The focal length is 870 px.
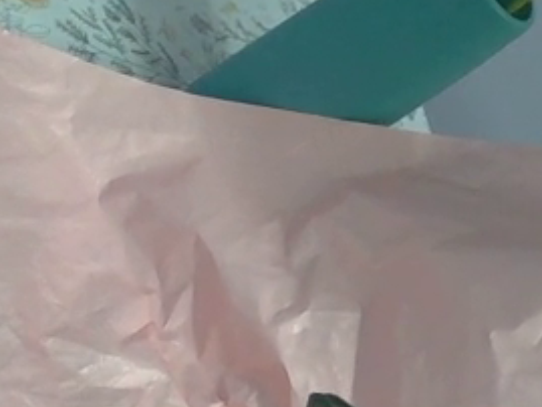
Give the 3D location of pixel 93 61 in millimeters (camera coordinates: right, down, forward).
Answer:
(-115, -90, 556)

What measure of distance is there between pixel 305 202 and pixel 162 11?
0.685 feet

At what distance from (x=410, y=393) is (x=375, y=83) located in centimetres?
17.6

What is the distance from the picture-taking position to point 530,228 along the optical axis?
1.530 feet

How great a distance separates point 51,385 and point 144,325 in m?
0.075

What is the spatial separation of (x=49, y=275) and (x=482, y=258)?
0.225m

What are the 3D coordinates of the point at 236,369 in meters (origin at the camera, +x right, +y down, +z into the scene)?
(-0.020, 0.092, 0.475)

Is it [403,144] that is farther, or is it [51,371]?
[403,144]

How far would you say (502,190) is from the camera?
1.583 ft

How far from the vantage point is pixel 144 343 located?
18.43 inches

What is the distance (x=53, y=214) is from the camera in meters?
0.471

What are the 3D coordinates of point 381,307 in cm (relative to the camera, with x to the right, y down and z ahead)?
(5.8, 5.7, 47.6)

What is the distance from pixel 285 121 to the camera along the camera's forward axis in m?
0.526

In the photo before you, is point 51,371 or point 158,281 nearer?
point 51,371

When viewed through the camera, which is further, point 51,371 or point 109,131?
point 109,131

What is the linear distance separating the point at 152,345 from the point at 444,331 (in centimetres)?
15.5

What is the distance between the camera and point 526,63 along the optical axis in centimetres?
89.9

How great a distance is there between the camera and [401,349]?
1.525 ft

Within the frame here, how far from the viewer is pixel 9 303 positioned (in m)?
0.420

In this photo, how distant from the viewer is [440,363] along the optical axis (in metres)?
0.454

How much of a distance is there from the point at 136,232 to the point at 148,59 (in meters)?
0.148
